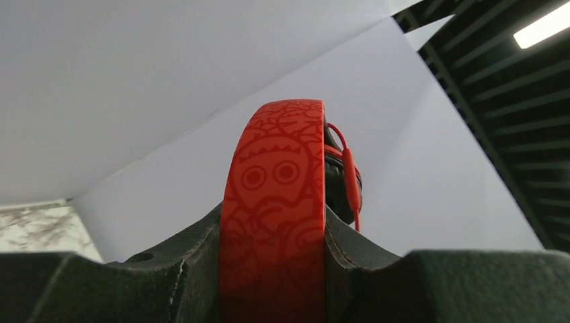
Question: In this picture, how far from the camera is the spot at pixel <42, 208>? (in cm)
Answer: approx. 61.3 centimeters

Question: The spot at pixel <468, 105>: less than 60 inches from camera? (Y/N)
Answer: N

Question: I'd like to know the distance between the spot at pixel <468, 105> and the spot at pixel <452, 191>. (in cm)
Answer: approx. 195.4 centimeters

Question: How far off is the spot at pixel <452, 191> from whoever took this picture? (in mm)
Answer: approx. 711 millimeters

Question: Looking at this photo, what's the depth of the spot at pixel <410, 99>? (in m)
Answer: approx. 0.726 meters

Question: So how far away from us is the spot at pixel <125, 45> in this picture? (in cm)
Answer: approx. 35.2 centimeters

